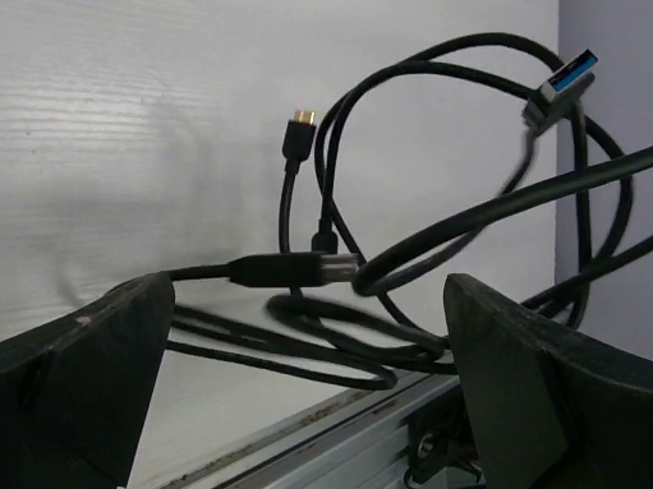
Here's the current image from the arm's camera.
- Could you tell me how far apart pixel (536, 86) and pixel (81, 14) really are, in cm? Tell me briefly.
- The direct distance between pixel (536, 86) and pixel (81, 14) works out to 54.0 cm.
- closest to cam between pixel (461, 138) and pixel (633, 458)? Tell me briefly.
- Pixel (461, 138) and pixel (633, 458) differ in depth, and the closer of them is pixel (633, 458).
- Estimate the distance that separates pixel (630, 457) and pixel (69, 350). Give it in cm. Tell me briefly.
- The estimated distance from pixel (69, 350) to pixel (630, 457) is 9.0 cm.
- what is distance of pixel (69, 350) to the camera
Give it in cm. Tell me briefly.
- Pixel (69, 350) has a depth from the camera of 9.2 cm.
